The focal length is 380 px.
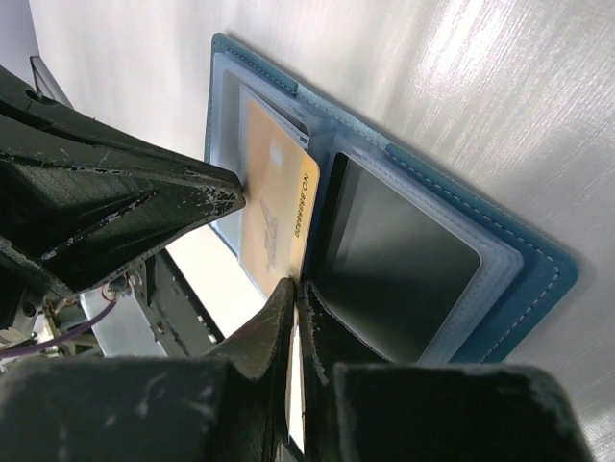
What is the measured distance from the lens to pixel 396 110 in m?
0.11

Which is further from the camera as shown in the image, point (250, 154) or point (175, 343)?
point (175, 343)

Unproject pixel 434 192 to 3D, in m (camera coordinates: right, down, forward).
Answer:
(0.035, -0.011, 0.104)

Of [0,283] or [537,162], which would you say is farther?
[0,283]

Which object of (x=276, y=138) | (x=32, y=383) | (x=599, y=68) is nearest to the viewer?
(x=32, y=383)

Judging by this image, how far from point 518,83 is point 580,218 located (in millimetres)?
32

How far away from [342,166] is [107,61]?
0.844 ft

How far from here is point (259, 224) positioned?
0.16 metres

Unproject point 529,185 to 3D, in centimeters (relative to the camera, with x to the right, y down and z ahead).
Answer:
(5.1, -1.1, 8.6)

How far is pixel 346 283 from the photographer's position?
139mm

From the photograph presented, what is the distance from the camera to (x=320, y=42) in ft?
0.40

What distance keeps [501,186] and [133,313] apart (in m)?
0.45

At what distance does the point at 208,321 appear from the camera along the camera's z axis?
280 mm

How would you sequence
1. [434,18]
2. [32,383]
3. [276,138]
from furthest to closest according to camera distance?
[276,138] > [434,18] > [32,383]

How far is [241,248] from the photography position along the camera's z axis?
0.19m

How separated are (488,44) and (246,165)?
0.10 m

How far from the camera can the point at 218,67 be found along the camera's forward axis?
0.524 feet

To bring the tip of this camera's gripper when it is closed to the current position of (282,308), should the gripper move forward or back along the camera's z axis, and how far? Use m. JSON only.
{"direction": "back", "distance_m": 0.041}

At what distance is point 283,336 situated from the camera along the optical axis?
0.299 feet

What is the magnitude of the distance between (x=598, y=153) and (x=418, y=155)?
4.2 centimetres

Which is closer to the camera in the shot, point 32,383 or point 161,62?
point 32,383

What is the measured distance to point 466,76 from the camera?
9.0 centimetres

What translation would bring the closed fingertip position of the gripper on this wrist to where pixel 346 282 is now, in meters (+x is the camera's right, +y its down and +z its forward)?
(0.018, -0.002, -0.011)

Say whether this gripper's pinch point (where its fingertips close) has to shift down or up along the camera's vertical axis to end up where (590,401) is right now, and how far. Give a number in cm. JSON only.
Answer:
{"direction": "down", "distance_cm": 2.0}

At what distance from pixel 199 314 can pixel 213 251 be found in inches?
3.00

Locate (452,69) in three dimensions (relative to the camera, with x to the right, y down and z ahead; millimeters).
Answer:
(36, -41, 92)

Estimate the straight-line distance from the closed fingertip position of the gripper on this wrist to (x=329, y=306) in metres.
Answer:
0.01
